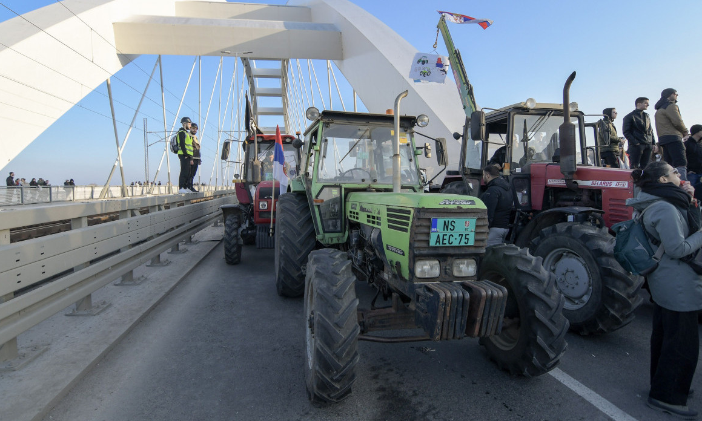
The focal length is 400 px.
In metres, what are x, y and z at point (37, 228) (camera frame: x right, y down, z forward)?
(-4.78, 0.28, 6.12)

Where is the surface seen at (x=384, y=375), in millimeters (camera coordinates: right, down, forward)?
(264, 1292, 3152)

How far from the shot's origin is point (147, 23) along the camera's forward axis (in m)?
17.9

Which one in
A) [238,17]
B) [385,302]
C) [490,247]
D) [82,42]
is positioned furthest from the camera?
[238,17]

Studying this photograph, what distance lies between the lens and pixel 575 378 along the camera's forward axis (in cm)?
307

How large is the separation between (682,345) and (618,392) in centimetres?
55

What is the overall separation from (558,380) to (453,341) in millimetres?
975

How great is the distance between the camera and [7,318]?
278 centimetres

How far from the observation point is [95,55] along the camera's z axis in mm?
16328

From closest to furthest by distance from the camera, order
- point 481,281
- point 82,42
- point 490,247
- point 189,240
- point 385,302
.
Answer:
point 481,281
point 490,247
point 385,302
point 189,240
point 82,42

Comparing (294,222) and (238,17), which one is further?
(238,17)

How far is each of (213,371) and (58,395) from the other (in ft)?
3.29

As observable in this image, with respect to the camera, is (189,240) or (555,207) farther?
(189,240)

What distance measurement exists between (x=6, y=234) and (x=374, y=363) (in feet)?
9.59

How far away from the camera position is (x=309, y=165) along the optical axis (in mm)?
4904

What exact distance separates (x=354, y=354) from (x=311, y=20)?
26399 mm

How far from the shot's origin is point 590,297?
12.2ft

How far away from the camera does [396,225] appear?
2944 millimetres

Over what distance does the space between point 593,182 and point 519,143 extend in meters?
1.25

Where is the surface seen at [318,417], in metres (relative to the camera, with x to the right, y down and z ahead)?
(-0.21, 1.33, 2.60)

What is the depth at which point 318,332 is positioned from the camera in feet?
8.31

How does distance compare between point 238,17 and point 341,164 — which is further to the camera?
point 238,17

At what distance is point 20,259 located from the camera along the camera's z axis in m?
2.86
